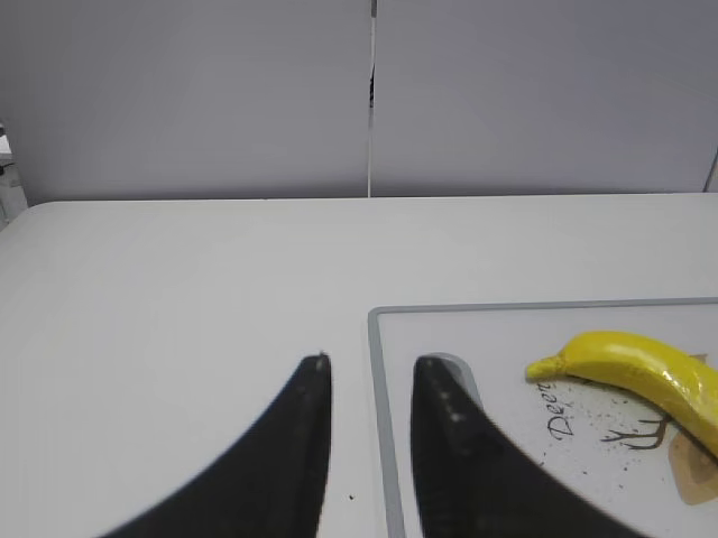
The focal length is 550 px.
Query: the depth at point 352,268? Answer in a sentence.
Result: Looking through the camera, point 352,268 is about 50 cm away.
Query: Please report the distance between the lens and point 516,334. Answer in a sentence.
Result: The z-distance from the camera to point 516,334 is 41 cm.
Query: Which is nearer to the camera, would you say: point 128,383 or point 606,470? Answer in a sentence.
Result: Between point 128,383 and point 606,470, the lens is nearest to point 606,470.
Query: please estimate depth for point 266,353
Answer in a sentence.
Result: The range from the camera to point 266,353 is 40 cm.
